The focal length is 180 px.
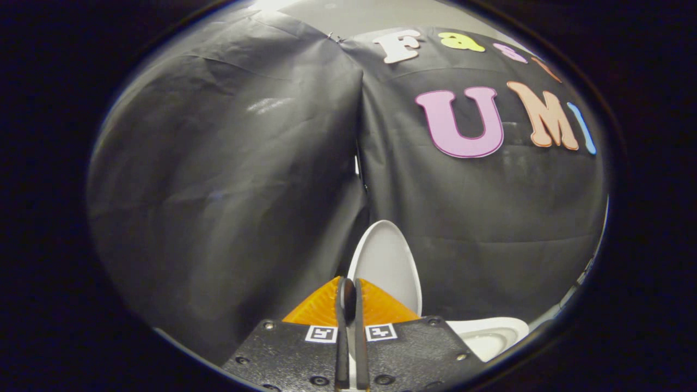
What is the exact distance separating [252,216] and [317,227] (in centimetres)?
13.7

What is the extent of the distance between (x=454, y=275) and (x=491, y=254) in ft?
0.468

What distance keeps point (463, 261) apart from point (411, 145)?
0.451 meters

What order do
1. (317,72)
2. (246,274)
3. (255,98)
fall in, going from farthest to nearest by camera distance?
1. (317,72)
2. (255,98)
3. (246,274)

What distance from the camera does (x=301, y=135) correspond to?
33.3 centimetres

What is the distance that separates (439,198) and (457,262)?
237 millimetres

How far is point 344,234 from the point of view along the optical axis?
39.3cm

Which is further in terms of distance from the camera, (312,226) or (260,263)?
(312,226)

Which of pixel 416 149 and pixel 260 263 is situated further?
pixel 416 149

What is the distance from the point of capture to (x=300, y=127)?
0.333 meters

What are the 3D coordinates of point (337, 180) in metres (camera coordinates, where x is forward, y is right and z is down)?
(0.409, -0.037, -0.053)

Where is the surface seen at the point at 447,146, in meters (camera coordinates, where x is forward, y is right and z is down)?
(0.462, 0.289, -0.189)

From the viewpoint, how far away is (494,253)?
37.8cm

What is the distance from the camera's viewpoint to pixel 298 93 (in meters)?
0.351

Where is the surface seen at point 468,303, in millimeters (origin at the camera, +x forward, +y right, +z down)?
(397, 397, 412)

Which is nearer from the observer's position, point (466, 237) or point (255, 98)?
point (255, 98)

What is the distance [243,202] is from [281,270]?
0.499 ft

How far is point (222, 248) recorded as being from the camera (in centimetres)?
20.7

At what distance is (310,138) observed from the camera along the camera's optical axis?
349mm

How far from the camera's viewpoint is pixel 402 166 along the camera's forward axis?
0.522m

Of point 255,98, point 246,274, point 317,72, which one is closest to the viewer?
point 246,274

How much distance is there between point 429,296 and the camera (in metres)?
0.465

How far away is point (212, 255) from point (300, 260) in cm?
17.0
